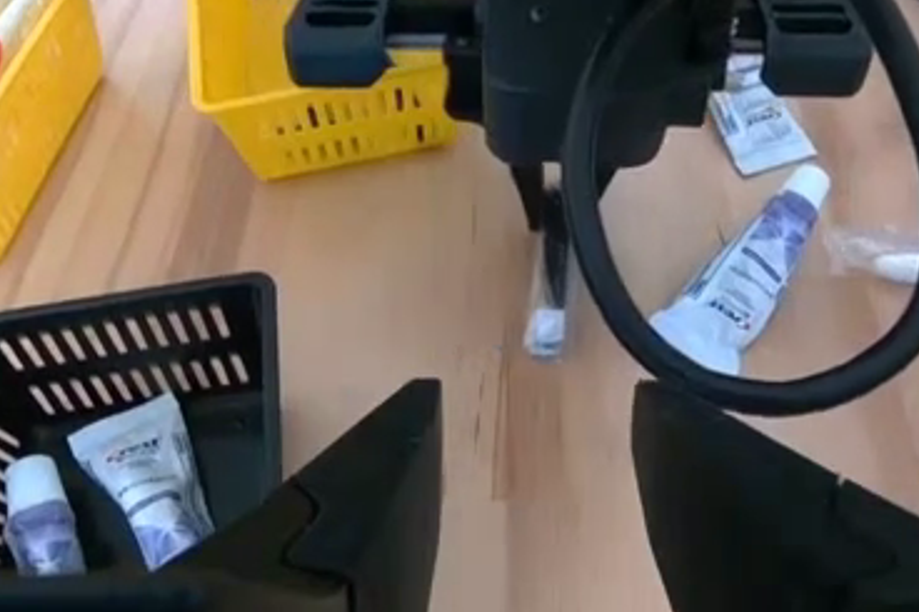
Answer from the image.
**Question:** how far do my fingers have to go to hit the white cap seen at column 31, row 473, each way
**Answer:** My fingers reach the white cap seen at column 31, row 473 once I move 14.9cm to the left, 8.8cm down and 12.1cm forward.

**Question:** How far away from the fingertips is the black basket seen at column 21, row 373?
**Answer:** Right now, the black basket seen at column 21, row 373 is 22.4cm from the gripper tips.

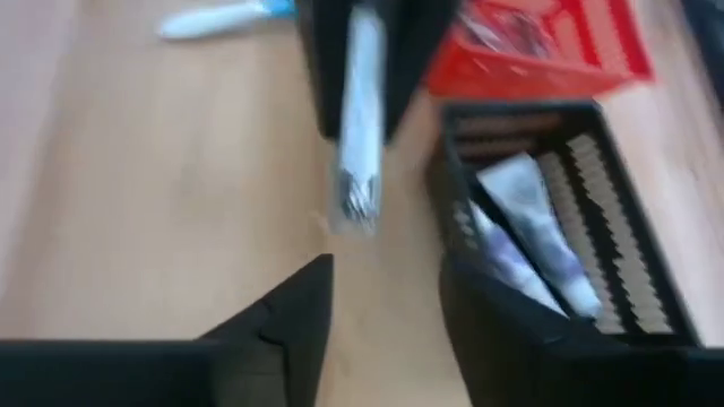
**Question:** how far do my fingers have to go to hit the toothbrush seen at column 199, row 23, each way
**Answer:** My fingers reach the toothbrush seen at column 199, row 23 once I move 10.2cm to the left, 8.0cm up and 13.7cm forward.

